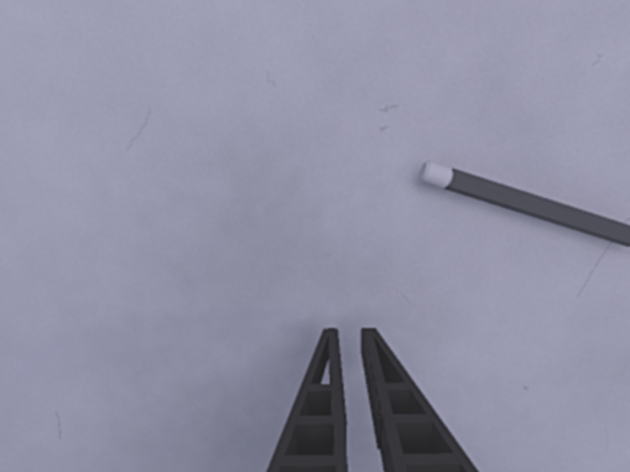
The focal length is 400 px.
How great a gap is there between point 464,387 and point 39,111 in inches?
7.13

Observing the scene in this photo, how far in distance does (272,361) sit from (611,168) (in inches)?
5.41

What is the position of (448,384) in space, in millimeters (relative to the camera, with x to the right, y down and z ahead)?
(54, 60, 161)

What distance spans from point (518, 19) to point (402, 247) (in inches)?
3.01

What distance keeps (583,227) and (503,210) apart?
25 mm

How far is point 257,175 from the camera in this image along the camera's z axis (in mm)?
130

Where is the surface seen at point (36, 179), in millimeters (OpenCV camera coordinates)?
(-91, -19, 130)

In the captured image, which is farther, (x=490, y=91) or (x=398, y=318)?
(x=398, y=318)

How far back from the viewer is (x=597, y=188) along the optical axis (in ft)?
0.43

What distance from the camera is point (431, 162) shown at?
0.404 feet

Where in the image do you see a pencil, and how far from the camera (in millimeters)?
[535,205], 126 millimeters

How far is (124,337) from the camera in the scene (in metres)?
0.15

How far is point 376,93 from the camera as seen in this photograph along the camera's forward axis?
120 millimetres

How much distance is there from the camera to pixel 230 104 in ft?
0.40

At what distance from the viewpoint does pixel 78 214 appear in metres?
0.14

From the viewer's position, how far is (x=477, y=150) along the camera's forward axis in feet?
0.42
